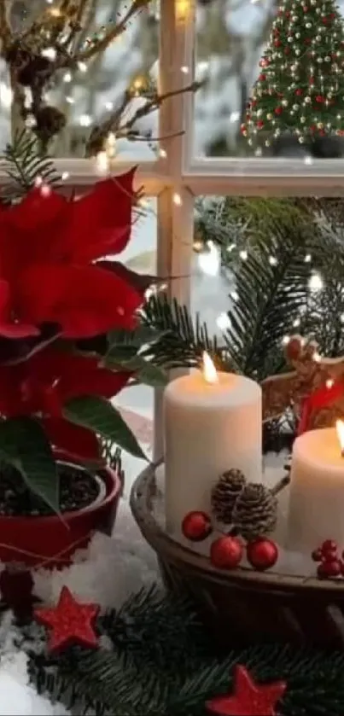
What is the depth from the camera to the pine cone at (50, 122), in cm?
118.3
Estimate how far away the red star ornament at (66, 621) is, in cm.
72.3
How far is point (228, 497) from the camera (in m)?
0.76
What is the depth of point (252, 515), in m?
0.75
